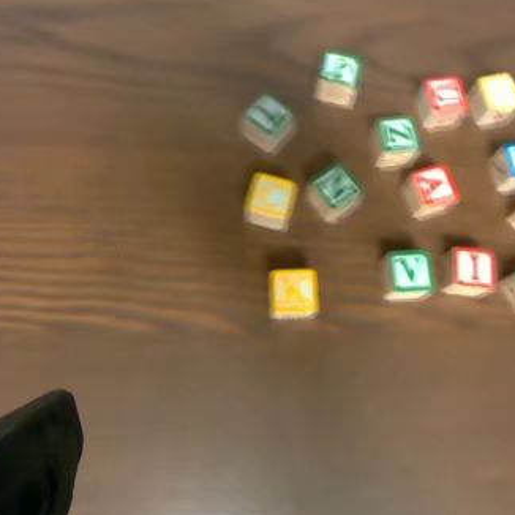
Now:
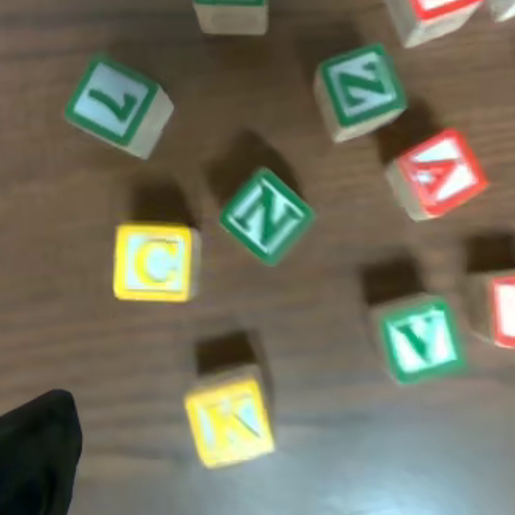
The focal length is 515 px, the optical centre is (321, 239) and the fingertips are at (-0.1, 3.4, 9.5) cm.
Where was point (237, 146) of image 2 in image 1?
[321, 157]
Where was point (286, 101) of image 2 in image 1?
[353, 141]
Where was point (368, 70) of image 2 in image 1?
[403, 126]
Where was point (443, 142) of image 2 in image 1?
[437, 169]
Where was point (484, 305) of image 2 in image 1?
[448, 267]
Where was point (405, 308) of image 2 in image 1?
[404, 252]
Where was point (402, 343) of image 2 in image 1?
[399, 269]
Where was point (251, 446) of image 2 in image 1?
[303, 306]
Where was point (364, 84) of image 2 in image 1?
[398, 133]
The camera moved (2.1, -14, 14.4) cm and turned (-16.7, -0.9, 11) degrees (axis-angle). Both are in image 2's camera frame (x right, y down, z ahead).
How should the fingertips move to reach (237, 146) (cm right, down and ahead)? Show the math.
Match in image 1: (321, 157)
Lens distortion: small
Without the rotation = (321, 157) rotated by (16.7, 0.9, -11) degrees = (297, -7)
Disparity in y = -7 - 146 = -153 px
Pixels from centre = -7 - 239 = -246 px
Depth = (focal length · move down - pixels from centre · move ahead) / disparity = (515 · (-14) - (-246) · 14.4) / (-153) = (-7210 - (-3542.4)) / (-153) = -3667.6 / (-153) = 24.0 cm
Right of the camera = (x - centre x) · depth / focal length = (237 - 321) · 24.0 / 515 = -3.9 cm
Down from the camera = (y - centre y) · depth / focal length = (146 - 239) · 24.0 / 515 = -4.3 cm
Offset = (right, down, depth) - fingertips = (-3.9, -4.3, 24.0) - (-0.1, 3.4, 9.5) = (-3.8, -7.7, 14.5) cm
Between the fingers? no
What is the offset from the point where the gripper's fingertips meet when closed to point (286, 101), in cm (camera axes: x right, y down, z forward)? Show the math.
Match in image 1: (353, 141)
Lens distortion: small
Without the rotation = (353, 141) rotated by (16.7, 0.9, -11) degrees = (328, -34)
Disparity in y = -34 - 101 = -135 px
Pixels from centre = -34 - 239 = -273 px
Depth = (focal length · move down - pixels from centre · move ahead) / disparity = (515 · (-14) - (-273) · 14.4) / (-135) = (-7210 - (-3931.2)) / (-135) = -3278.8 / (-135) = 24.3 cm
Right of the camera = (x - centre x) · depth / focal length = (286 - 321) · 24.3 / 515 = -1.7 cm
Down from the camera = (y - centre y) · depth / focal length = (101 - 239) · 24.3 / 515 = -6.5 cm
Offset = (right, down, depth) - fingertips = (-1.7, -6.5, 24.3) - (-0.1, 3.4, 9.5) = (-1.6, -9.9, 14.8) cm
Between the fingers? no
